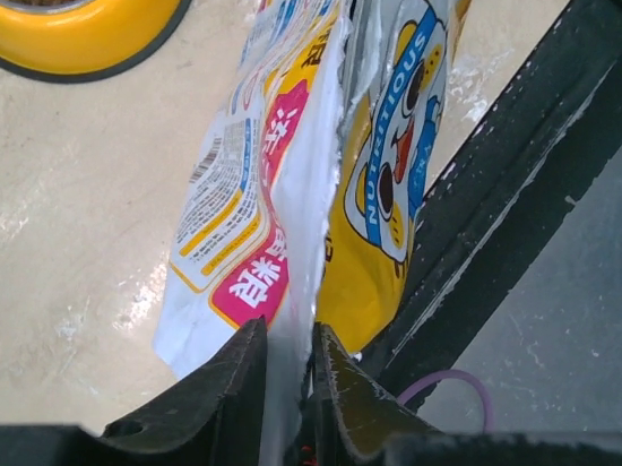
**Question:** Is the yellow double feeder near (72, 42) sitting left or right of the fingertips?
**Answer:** Left.

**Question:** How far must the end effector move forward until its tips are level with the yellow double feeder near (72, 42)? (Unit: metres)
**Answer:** Approximately 0.277 m.

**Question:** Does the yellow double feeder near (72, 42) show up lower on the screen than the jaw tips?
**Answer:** No.

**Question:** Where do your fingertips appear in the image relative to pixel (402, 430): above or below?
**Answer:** Above.

